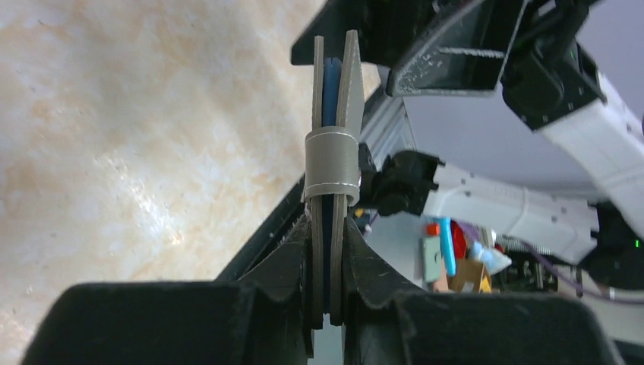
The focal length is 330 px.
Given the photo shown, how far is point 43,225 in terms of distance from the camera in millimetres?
231

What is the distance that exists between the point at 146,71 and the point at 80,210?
0.131 m

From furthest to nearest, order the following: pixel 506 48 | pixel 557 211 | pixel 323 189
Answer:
pixel 557 211 → pixel 506 48 → pixel 323 189

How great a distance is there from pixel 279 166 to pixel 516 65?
0.280m

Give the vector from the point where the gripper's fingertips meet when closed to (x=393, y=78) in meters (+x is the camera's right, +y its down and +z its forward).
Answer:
(0.032, -0.070, 0.012)

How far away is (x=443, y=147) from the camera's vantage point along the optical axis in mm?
773

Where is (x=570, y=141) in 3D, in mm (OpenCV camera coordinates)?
(228, -38, 303)

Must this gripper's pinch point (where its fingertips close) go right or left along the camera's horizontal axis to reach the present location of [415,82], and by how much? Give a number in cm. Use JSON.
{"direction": "right", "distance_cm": 4.6}

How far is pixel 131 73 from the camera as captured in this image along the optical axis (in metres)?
0.280

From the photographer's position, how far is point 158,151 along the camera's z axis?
0.299 metres

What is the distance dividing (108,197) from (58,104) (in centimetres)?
7.7

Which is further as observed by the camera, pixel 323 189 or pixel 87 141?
pixel 87 141

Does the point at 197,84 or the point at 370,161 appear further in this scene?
the point at 370,161

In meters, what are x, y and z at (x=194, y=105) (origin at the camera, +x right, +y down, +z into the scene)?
(-0.134, -0.077, 0.328)

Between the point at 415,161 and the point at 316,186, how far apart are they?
369 millimetres

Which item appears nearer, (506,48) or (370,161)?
(506,48)

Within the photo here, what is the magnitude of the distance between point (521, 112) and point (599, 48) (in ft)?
1.197

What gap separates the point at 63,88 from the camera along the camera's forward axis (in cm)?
24.1

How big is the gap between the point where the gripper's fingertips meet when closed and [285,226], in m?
0.296

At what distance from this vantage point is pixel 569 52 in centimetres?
26.5

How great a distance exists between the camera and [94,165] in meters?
0.257

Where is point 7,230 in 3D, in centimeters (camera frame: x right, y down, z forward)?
(-21.3, 3.2, 21.7)

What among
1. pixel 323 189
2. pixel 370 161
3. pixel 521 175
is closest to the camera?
pixel 323 189

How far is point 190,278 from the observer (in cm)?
32.4

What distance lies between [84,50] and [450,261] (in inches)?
35.41

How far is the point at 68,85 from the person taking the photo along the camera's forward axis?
0.244 metres

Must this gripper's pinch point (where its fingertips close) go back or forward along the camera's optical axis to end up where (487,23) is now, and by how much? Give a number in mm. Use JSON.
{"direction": "forward", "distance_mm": 36}
